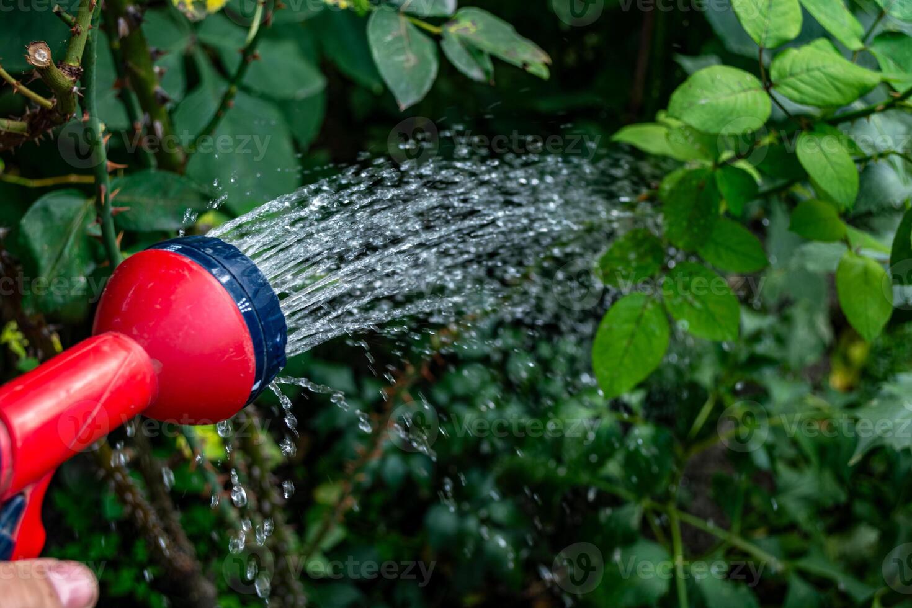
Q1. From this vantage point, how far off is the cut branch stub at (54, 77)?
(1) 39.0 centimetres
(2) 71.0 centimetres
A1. 1

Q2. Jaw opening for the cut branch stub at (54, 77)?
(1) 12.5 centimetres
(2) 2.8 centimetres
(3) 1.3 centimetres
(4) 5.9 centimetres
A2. 3

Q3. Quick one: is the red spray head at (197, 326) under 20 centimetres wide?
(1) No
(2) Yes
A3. 2

